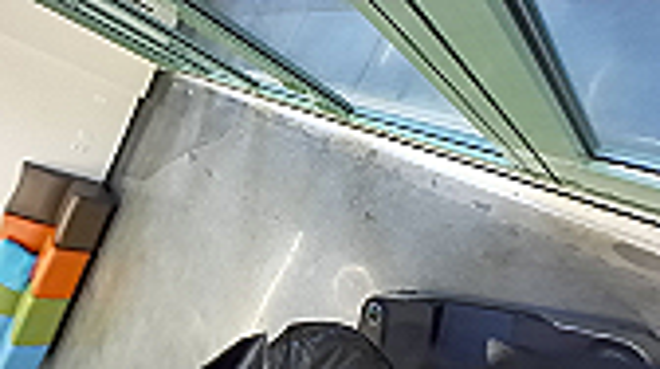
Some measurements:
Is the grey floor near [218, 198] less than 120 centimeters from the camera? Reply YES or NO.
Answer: NO.
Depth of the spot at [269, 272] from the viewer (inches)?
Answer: Close to 69.1 inches.
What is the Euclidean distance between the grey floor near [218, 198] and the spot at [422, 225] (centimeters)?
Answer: Close to 149.0 centimeters.
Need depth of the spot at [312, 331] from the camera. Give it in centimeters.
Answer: I'd estimate 77.8 centimeters.
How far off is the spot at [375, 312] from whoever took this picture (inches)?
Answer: 39.6 inches.
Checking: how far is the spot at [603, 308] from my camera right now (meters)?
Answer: The depth is 0.858 meters.
